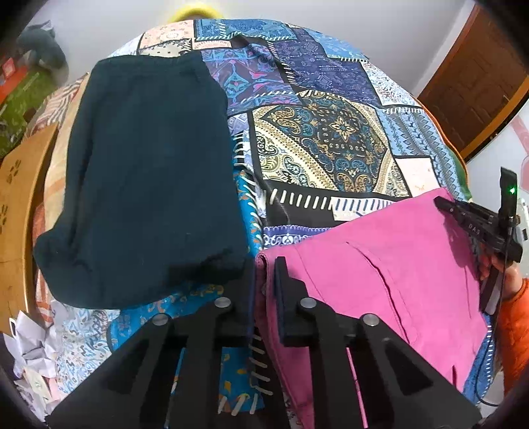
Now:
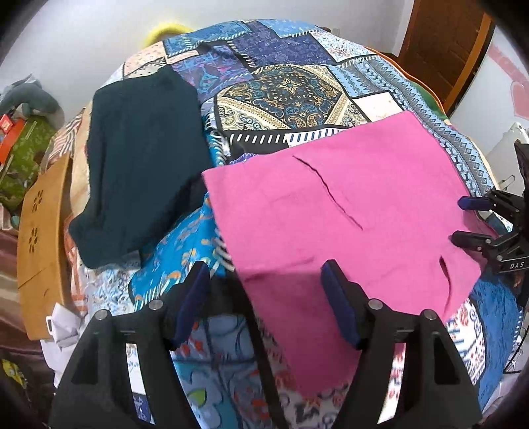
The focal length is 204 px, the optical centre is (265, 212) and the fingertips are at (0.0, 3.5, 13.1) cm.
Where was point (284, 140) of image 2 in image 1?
[330, 207]
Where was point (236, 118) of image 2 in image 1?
[280, 162]
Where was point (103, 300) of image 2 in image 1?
[75, 336]
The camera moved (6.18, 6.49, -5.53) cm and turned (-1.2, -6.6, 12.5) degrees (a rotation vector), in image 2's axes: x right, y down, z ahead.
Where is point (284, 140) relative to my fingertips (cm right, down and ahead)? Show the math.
Match in image 1: (330, 207)
Lens distortion: small
Corrected for the turn = (330, 207) rotated by (1.2, 6.6, -12.5) degrees = (354, 185)
Shift in x = 354 - 284 = 70 px
Pixels from centre = 354 - 265 = 89 px
Depth = (focal length · move right - pixels from centre · move ahead) / shift = (204 · 6.18 - 89 · (-5.53)) / 70 = (1260.72 - (-492.17)) / 70 = 1752.89 / 70 = 25.0 cm
Right of the camera ≈ 2.5 cm
Down from the camera ≈ -9.2 cm
From the fingertips = (right, down, depth) - fingertips = (2.5, -9.2, 25.0) - (0.0, 3.5, 13.1) = (2.5, -12.7, 11.9) cm
Between the fingers? no
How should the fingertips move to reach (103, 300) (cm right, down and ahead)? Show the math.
Match in image 1: (75, 336)
Lens distortion: too large to triangulate
Depth ≈ 20.7 cm
Right of the camera ≈ -23.9 cm
Down from the camera ≈ 13.1 cm
From the fingertips = (right, down, depth) - fingertips = (-23.9, 13.1, 20.7) - (0.0, 3.5, 13.1) = (-23.9, 9.6, 7.6) cm
Between the fingers? no
